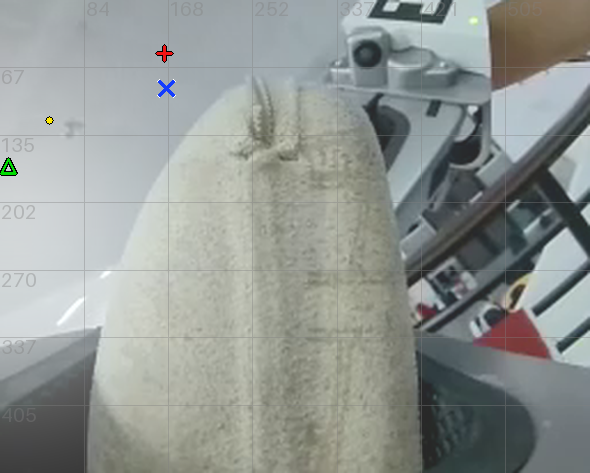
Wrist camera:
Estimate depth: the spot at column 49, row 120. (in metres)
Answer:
2.98
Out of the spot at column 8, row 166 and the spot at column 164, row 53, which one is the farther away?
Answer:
spot at column 164, row 53
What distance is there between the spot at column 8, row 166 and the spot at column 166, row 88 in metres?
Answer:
2.20
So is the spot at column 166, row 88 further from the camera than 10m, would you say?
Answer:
No
